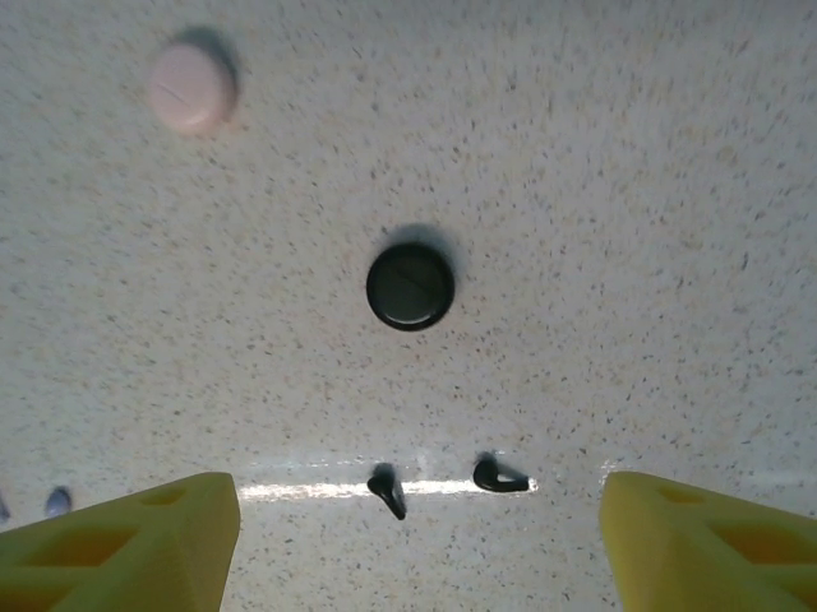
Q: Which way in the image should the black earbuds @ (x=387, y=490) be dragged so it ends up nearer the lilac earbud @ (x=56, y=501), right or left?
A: left
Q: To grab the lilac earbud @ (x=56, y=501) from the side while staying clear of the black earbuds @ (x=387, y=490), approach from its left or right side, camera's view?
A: left
